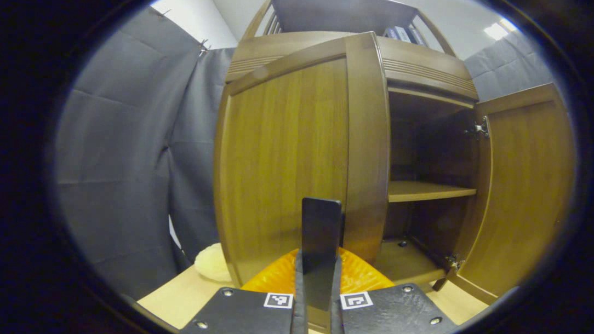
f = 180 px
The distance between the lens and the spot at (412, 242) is 24 centimeters.
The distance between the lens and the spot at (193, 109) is 38 centimeters.
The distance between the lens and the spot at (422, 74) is 11 centimeters.
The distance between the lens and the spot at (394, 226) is 29 centimeters.
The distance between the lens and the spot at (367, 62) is 8 centimeters.
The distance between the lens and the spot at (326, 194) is 10 centimeters.
